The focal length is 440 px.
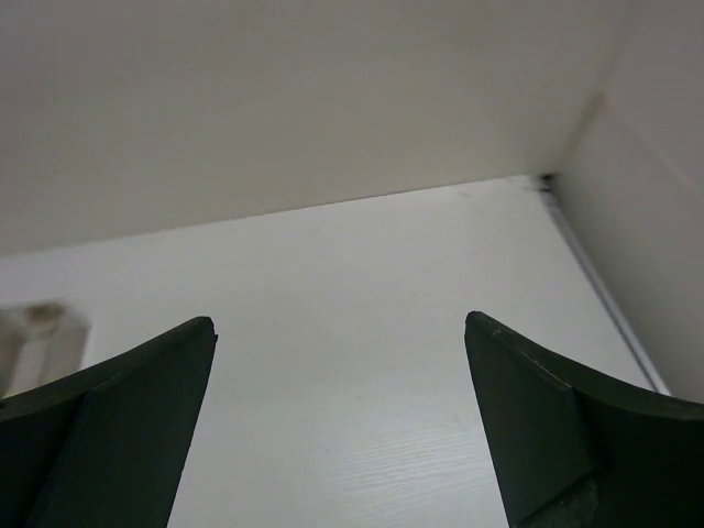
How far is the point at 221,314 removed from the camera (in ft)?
1.805

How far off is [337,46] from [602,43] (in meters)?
0.315

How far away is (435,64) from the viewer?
49.0 centimetres

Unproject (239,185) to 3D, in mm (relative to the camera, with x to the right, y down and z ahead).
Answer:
(-155, -110, 585)

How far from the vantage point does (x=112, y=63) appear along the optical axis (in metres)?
0.423

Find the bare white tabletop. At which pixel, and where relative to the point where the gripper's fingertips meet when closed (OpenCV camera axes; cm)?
[363, 364], offset (1.6, 9.5, 35.9)

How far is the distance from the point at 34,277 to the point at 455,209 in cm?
59.8

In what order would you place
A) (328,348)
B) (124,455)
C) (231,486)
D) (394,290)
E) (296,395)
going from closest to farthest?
(124,455)
(231,486)
(296,395)
(328,348)
(394,290)

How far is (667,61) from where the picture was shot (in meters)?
0.449

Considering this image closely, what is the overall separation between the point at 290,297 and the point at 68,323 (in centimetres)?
27.1

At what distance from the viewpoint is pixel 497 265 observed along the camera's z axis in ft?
1.918

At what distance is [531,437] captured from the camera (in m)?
0.093

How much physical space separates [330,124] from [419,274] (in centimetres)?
22.2

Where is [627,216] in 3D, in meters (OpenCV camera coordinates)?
(0.346, -0.065, 0.545)

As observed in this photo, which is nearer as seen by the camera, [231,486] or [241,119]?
[231,486]

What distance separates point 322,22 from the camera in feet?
1.410

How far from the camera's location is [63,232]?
0.595 metres

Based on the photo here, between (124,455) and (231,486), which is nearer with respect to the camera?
(124,455)
